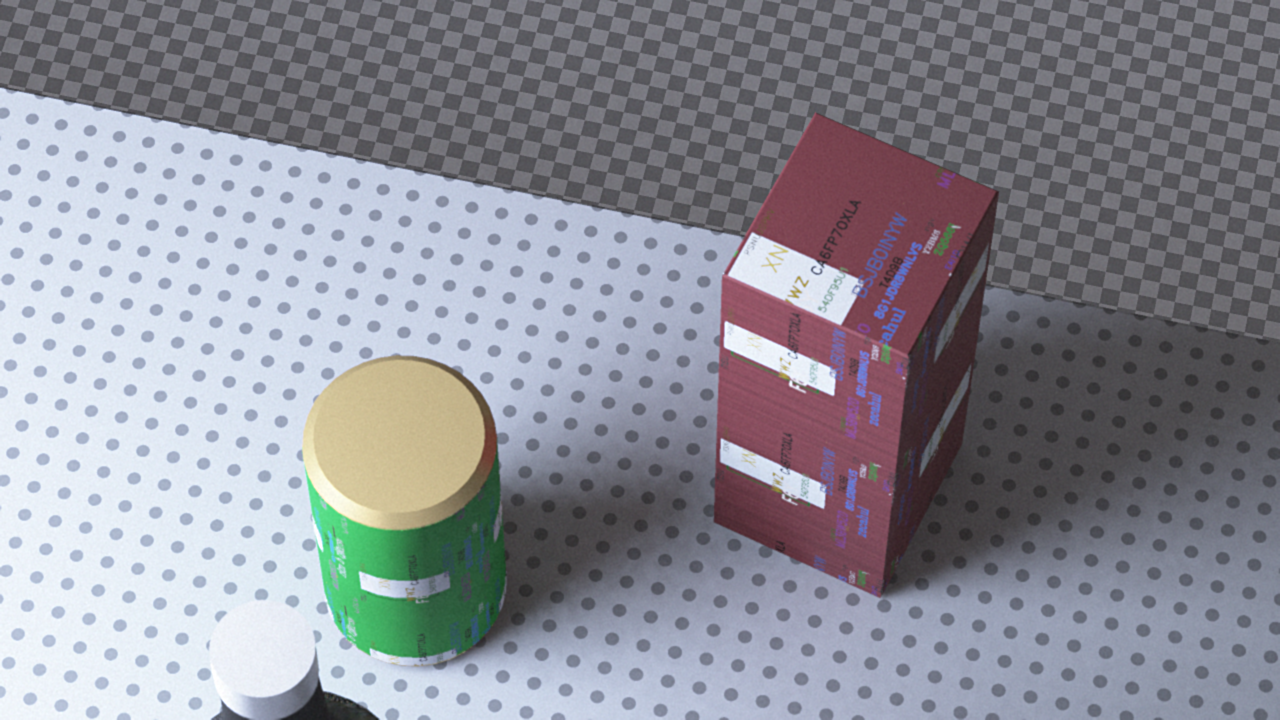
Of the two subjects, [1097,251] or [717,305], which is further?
[1097,251]

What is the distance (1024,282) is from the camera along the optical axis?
244.4cm

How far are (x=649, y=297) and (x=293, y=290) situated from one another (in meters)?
0.13

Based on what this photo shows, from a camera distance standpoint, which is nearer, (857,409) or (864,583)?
(857,409)

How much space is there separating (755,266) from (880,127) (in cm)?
110.9

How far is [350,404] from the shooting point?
1.44 meters

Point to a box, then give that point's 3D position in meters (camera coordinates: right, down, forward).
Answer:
(848, 352), at (0.068, -0.002, 1.395)

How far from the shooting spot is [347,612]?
150.6 cm

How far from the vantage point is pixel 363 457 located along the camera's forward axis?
1.43 metres

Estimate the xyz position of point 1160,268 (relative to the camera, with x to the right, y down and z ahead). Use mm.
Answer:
(300, -53, 2449)

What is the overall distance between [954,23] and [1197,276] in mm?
218

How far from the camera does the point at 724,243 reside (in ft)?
5.29

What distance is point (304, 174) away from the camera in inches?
64.05

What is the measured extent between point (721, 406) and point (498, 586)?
11.1 centimetres

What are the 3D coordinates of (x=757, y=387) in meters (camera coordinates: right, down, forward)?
(0.040, 0.009, 1.448)

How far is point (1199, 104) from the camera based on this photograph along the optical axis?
98.44 inches

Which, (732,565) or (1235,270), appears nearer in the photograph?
(732,565)

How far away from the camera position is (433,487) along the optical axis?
1428 mm
